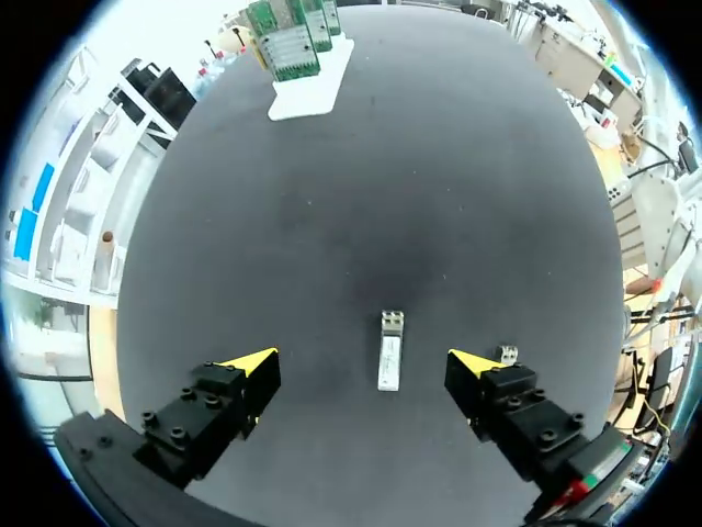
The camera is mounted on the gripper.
The rack at <307, 93> sits 8.7 inches from the camera.
Taking depth into account, the spot at pixel <263, 164> and the rack at <307, 93> are 4.6 inches apart.
The estimated depth of the spot at pixel <197, 150> from the camera is 9.0 inches.
Seen from the camera, the spot at pixel <372, 70> lies at a depth of 9.0 inches.
The distance of the spot at pixel <312, 275> from the spot at pixel <353, 350> is about 2.5 inches.
The spot at pixel <256, 144> is at a depth of 8.4 inches.
